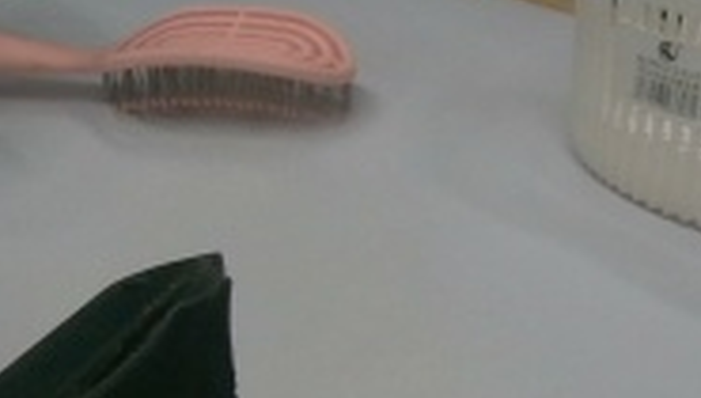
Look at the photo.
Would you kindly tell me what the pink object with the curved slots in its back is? It is a hairbrush.
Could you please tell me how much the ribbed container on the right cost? Sorry, the photo doesn't show that.
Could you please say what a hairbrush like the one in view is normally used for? Detangling and styling hair.
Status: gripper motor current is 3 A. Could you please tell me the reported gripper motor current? It is 3 A.
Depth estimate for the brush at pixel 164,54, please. 41.3 centimetres
